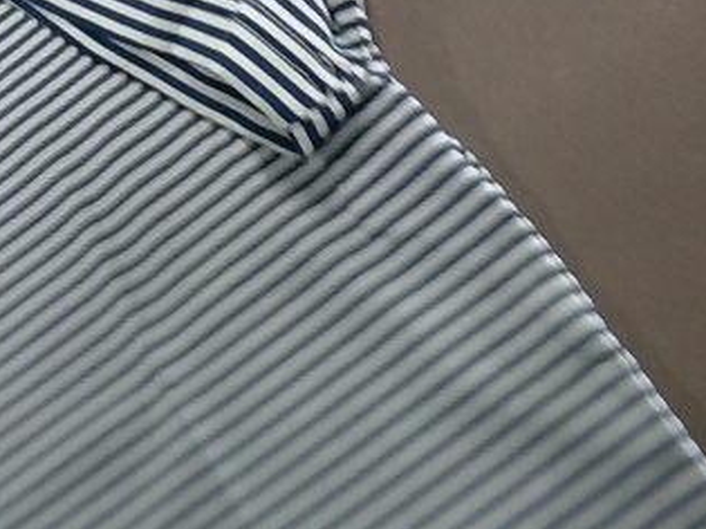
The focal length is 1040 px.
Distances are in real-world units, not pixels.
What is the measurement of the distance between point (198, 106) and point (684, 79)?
0.138m

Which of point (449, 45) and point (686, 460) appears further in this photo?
point (449, 45)

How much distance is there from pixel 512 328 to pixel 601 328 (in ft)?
0.075

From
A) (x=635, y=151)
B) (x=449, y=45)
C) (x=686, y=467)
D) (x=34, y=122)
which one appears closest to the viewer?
(x=686, y=467)

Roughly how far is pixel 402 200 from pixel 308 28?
5.6 centimetres

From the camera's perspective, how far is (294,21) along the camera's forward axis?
291mm

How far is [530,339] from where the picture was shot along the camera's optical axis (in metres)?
0.266

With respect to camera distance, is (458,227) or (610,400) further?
(458,227)

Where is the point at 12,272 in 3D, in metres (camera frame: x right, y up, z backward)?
(-0.104, -0.002, -0.324)

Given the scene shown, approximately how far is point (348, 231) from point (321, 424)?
0.172 ft

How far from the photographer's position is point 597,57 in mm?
284

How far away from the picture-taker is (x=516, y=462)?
26.4cm

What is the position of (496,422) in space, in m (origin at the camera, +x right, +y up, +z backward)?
(0.037, -0.040, -0.266)

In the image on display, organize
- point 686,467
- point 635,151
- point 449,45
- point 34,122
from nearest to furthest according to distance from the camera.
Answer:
point 686,467 → point 635,151 → point 449,45 → point 34,122

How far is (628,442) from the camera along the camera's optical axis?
0.838ft

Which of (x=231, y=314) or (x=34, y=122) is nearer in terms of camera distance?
(x=231, y=314)

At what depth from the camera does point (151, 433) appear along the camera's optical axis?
298 mm

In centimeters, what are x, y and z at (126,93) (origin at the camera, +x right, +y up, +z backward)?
(-6.9, 5.3, -31.8)

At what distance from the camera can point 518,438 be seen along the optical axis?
0.867ft

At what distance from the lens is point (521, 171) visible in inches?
11.24

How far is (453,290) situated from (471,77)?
6.4 centimetres

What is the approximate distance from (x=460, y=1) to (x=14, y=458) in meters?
0.186

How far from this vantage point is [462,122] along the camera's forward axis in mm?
293
